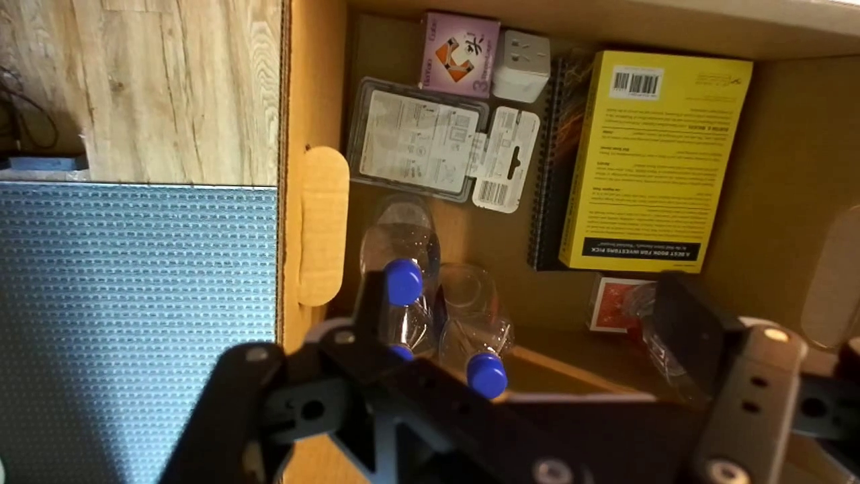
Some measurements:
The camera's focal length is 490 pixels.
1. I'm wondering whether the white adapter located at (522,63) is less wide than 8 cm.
yep
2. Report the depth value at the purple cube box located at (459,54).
40.9 cm
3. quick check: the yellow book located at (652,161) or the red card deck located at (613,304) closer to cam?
the yellow book
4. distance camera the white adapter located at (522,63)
42.3 cm
